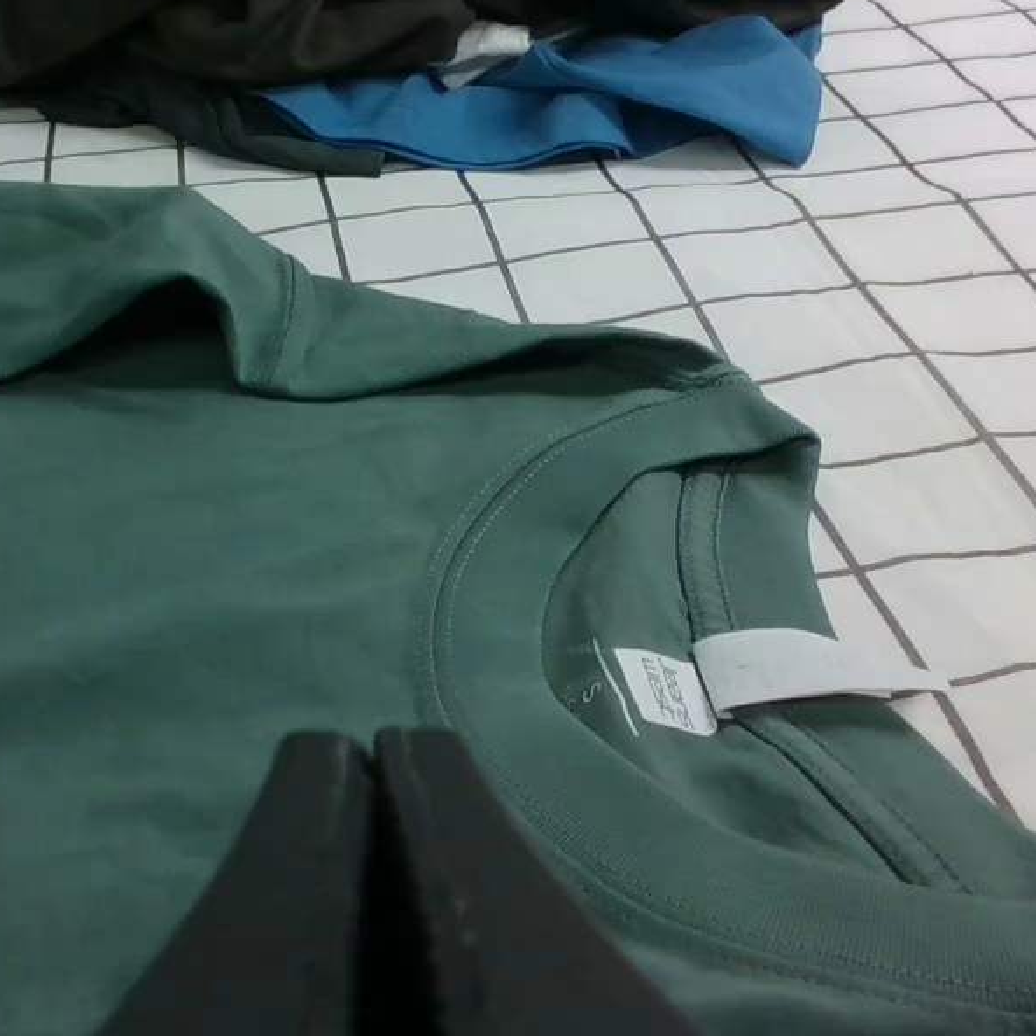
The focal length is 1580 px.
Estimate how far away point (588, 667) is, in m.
0.337
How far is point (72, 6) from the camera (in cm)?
60.5
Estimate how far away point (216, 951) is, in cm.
8.4
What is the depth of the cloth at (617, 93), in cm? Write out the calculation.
Physical span ≈ 19.3 cm
Opposite edges: (268, 100), (821, 90)
Apparent span = √((821 − 268)² + (100 − 90)²) = 553 px
Distance from the camera = focal length × physical span ÷ apparent span = 1580 × 19.3 ÷ 553 = 55.1 cm
